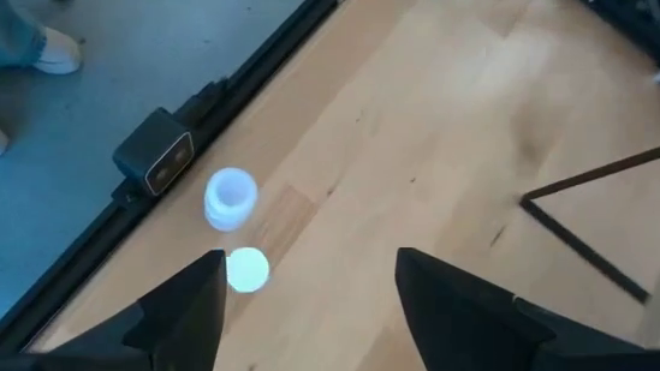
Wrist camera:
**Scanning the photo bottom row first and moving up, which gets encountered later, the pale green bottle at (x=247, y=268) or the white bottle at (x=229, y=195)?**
The white bottle

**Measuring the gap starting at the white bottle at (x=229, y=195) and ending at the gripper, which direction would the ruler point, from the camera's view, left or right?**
Right

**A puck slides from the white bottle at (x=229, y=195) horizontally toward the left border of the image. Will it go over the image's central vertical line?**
No

